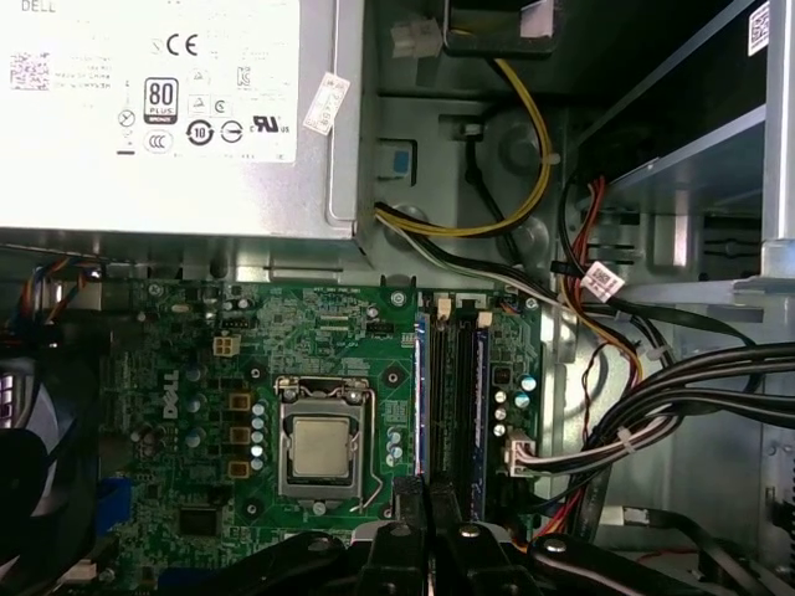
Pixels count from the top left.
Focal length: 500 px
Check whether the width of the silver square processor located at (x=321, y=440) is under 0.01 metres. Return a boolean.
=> false
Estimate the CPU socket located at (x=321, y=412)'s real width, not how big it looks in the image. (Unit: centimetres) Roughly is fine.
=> 4 centimetres
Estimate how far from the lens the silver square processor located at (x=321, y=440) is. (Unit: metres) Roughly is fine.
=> 0.26 metres
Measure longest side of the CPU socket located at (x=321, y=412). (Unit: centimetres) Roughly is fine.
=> 7 centimetres
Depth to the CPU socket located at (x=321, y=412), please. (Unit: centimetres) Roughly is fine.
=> 26 centimetres
